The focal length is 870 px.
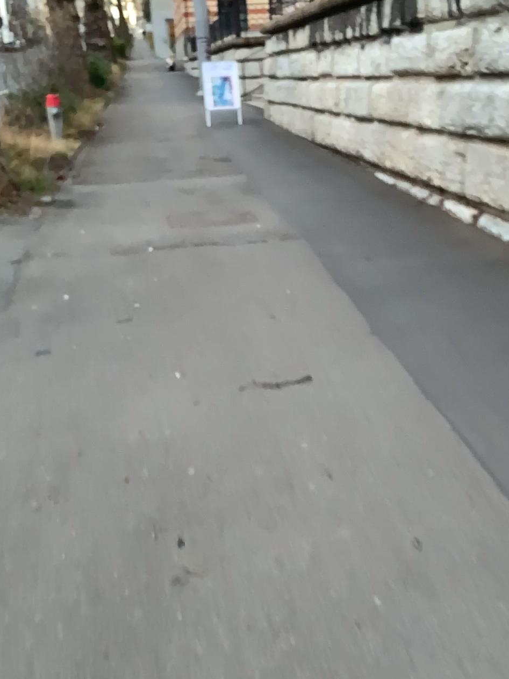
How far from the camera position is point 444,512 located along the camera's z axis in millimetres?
2740

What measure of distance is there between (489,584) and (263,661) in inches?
25.8

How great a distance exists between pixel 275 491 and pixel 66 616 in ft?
2.69

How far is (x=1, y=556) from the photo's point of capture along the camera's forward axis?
269 cm

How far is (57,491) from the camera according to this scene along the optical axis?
9.95ft

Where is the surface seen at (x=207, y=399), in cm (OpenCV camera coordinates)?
(-20, 25, 368)

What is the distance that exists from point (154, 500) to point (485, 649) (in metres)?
1.20

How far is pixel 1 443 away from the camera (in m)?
3.44

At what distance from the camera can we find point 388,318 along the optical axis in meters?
4.51

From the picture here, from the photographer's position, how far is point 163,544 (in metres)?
2.68

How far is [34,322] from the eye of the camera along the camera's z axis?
4.81 m

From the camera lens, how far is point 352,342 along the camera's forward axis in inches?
166

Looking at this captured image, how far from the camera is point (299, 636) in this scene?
2.24 metres

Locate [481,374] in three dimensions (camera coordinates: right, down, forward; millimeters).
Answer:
(978, 152, 3739)

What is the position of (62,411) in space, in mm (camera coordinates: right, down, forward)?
(-807, 299, 3687)
